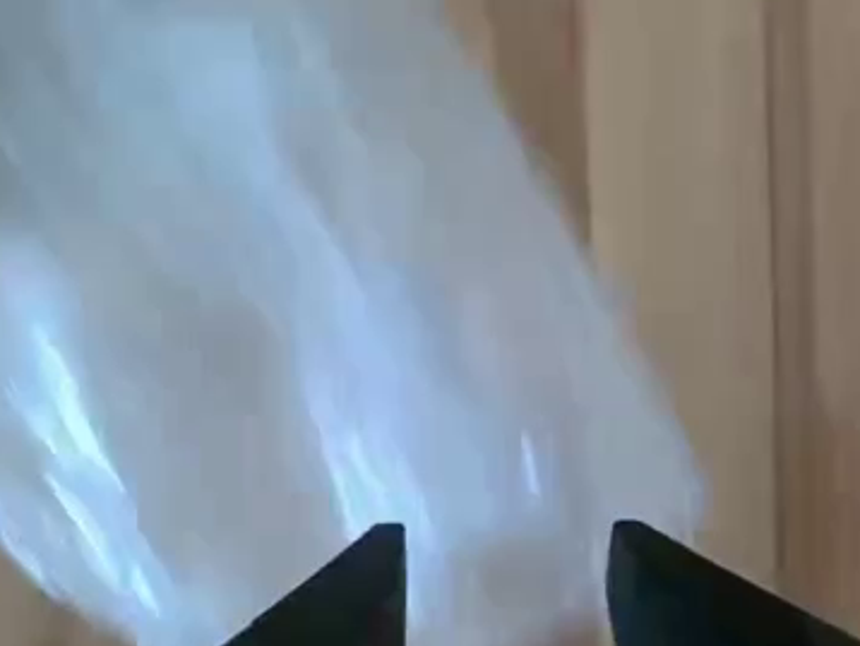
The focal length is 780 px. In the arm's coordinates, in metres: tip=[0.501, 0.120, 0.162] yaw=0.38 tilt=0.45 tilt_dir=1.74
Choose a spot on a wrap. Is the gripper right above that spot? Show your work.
Wrap: pixel (229, 354)
Going straight down, the gripper lands at: (429, 520)
Error right in the image ≈ -0.066 m
Error up in the image ≈ 0.055 m
Image right, in the arm's axes = (cos(yaw), sin(yaw)) = (cos(0.38), sin(0.38)) = (0.929, 0.371)
Image up, in the arm's axes = (-sin(yaw), cos(yaw)) = (-0.371, 0.929)
Move = error right × image right + error up × image up = -0.066 × (0.929, 0.371) + 0.055 × (-0.371, 0.929) = (-0.082, 0.027) m
Target = tip + move = (0.501, 0.120) + (-0.082, 0.027) = (0.419, 0.147) m
Length of the move = √((-0.082)² + 0.027²) = 0.086 m
Lined up (within 0.02 m)? 0.086 ≥ 0.02, so no
